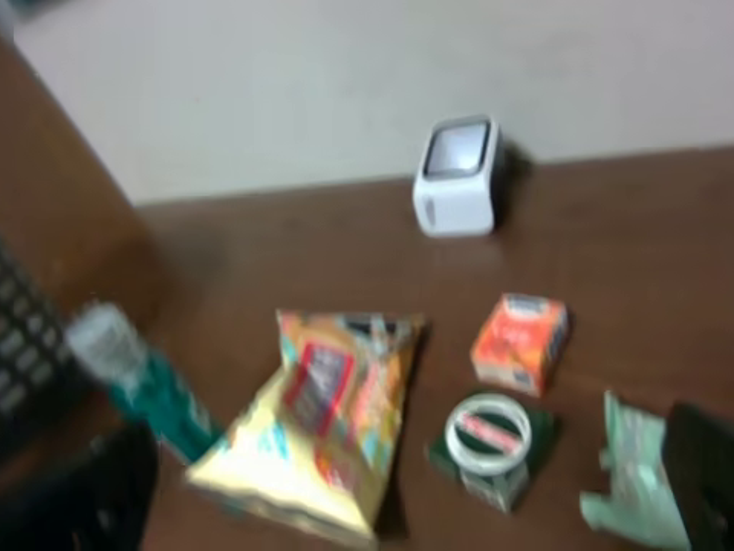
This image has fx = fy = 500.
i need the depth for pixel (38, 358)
around 53.3 centimeters
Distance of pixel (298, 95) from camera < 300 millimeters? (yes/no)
no
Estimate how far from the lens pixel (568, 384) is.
around 34.7 centimeters
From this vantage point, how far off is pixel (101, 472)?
around 7.6 centimeters
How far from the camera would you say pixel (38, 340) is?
around 53.1 centimeters
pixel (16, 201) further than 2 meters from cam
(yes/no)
no
